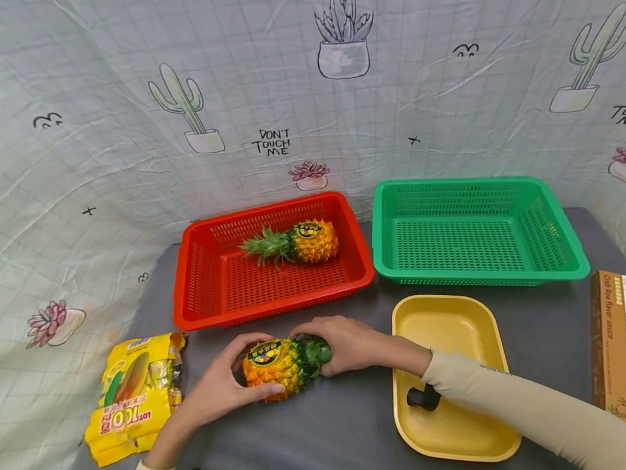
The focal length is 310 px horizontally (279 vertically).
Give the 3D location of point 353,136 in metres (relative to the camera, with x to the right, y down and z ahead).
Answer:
(0.077, -0.203, 0.568)

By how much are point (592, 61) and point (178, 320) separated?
785 millimetres

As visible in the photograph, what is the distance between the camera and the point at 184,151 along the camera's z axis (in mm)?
583

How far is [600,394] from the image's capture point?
15.90 inches

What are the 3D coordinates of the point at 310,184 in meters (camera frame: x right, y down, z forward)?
(-0.005, -0.121, 0.667)

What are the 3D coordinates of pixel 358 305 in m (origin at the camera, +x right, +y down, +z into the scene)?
(0.092, 0.153, 0.600)

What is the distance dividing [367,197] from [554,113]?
1.254ft

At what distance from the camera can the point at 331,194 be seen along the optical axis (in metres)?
0.664

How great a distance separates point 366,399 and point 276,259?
34.1 centimetres

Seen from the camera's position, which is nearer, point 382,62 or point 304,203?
point 382,62

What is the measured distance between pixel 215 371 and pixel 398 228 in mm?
478

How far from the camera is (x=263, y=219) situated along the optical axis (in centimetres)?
69.9

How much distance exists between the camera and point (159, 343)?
0.560 meters

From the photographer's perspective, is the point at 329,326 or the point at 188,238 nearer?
the point at 329,326

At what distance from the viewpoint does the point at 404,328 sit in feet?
1.715

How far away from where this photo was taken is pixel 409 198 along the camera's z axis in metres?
0.684

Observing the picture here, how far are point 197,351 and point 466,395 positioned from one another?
0.480 meters

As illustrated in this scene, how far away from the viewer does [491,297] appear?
0.582m

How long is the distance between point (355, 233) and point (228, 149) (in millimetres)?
293

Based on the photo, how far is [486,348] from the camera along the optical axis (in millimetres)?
480

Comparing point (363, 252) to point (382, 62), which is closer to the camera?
point (382, 62)
